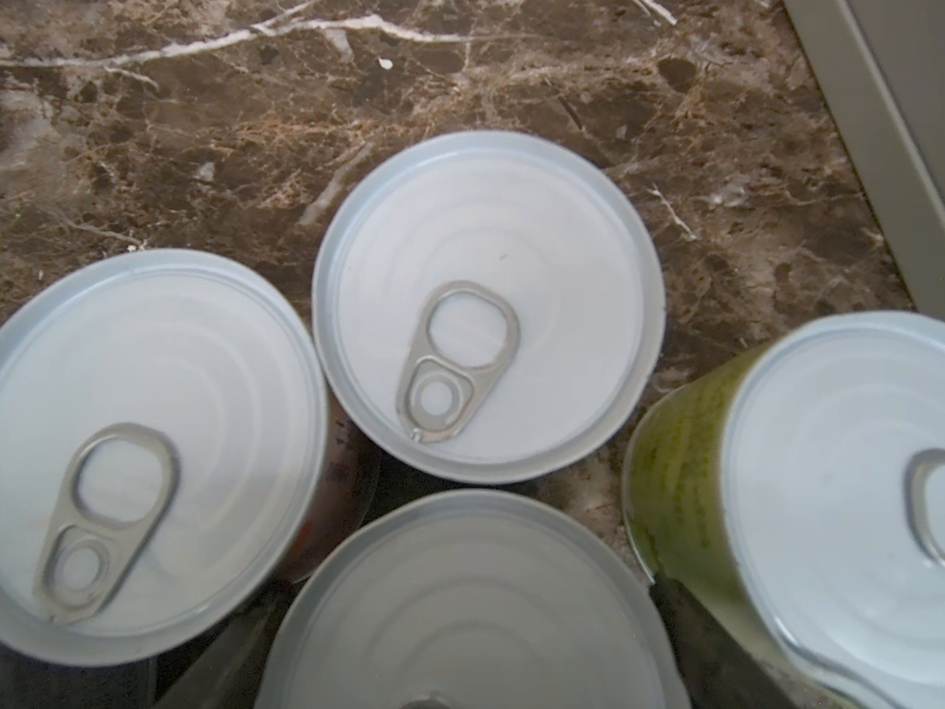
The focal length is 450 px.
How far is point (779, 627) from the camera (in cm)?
8.1
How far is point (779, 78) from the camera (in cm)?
18.6
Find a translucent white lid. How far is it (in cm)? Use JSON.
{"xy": [474, 608], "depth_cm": 7.6}
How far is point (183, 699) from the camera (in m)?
0.06
